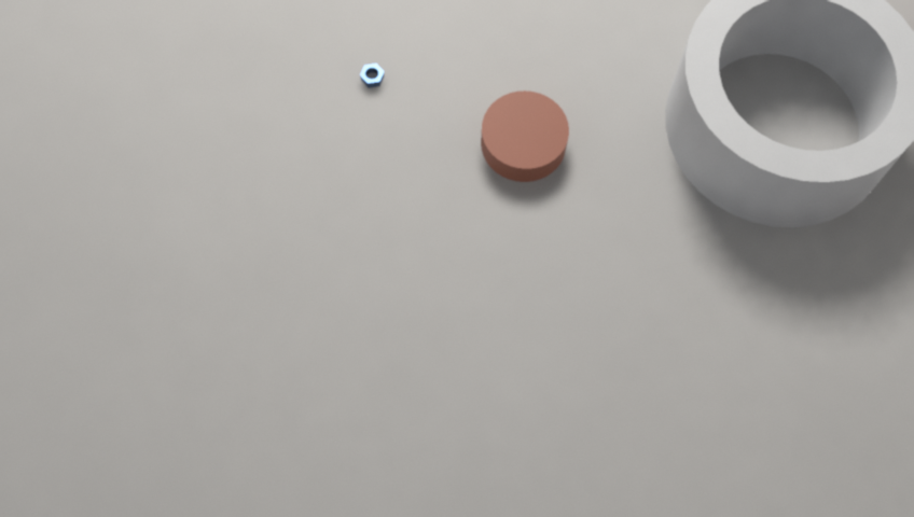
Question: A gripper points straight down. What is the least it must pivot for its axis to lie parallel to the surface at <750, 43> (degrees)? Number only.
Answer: 0

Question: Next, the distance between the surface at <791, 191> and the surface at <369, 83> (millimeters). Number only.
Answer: 197

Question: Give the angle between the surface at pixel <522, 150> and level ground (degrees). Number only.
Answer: 0

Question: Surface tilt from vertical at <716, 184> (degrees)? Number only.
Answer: 0

